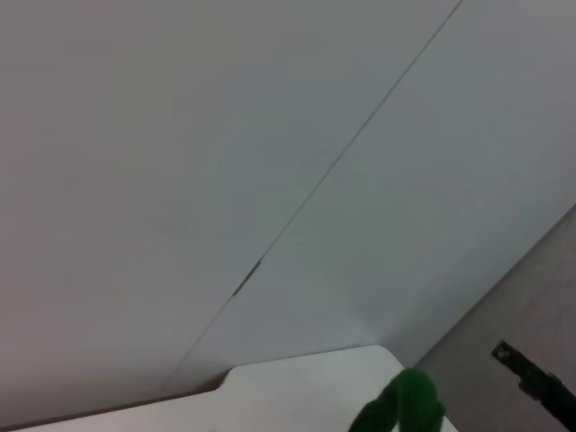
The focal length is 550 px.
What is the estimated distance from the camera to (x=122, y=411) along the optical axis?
1.484 ft

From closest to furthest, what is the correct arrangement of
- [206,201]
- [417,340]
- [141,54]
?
[141,54] → [206,201] → [417,340]

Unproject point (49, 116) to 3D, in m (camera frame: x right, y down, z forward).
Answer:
(-0.114, -0.050, 0.271)

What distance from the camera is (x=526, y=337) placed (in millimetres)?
1048

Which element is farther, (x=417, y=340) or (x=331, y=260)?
(x=417, y=340)

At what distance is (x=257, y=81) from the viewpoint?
33.4 cm

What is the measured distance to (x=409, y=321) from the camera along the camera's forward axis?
0.892m

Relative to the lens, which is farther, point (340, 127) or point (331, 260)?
point (331, 260)

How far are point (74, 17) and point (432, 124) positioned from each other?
34.0 cm

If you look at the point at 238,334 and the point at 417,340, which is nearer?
the point at 238,334

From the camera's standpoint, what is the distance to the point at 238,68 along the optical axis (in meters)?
0.319

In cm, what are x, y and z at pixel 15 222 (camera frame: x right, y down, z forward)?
(-14.4, 0.2, 29.9)

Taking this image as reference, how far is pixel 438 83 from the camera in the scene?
0.459 metres

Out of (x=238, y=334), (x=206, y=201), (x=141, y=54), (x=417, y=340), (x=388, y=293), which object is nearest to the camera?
(x=141, y=54)

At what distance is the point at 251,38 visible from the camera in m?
0.311

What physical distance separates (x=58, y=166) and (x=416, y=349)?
2.945 feet

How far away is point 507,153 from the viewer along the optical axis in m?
0.656

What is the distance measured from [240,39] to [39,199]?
0.141m

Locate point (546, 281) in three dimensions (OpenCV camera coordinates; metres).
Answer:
(0.494, 0.117, 1.033)

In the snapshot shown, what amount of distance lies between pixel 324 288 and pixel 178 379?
17.8cm

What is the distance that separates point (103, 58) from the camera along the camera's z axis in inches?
10.53

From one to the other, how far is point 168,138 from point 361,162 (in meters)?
0.196

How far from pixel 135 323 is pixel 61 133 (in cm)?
18.9
